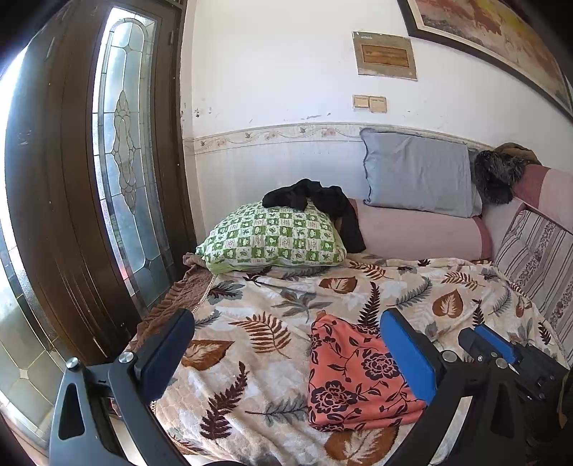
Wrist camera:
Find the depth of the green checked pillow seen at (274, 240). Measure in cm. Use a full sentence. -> The green checked pillow seen at (274, 240) sits 75.8 centimeters from the camera.
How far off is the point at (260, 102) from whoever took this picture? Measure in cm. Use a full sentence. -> The distance between the camera and the point at (260, 102) comes out to 100.3 centimeters.
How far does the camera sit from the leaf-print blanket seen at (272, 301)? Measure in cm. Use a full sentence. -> The leaf-print blanket seen at (272, 301) lies at roughly 66.3 centimeters from the camera.
